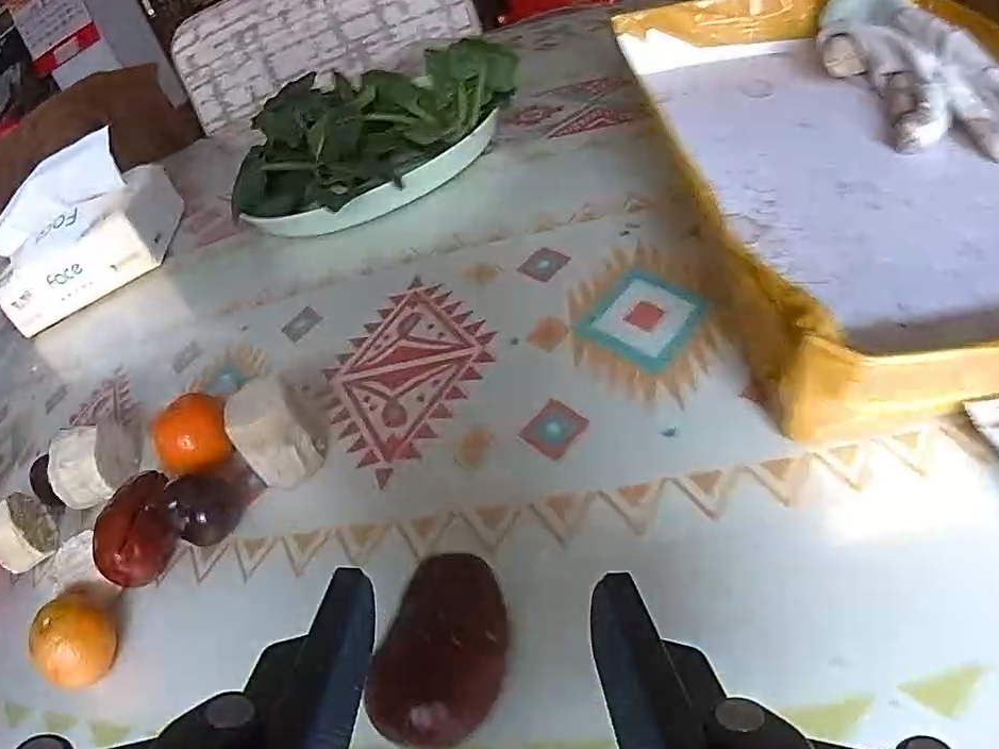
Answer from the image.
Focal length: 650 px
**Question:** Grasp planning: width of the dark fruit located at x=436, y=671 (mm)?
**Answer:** Approximately 29 millimetres.

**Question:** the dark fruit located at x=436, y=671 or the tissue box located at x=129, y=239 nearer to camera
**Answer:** Closer: the dark fruit

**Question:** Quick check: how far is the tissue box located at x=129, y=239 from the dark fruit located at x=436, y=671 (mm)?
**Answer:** It comes to 372 millimetres.

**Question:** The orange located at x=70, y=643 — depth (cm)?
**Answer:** 17.6 centimetres.

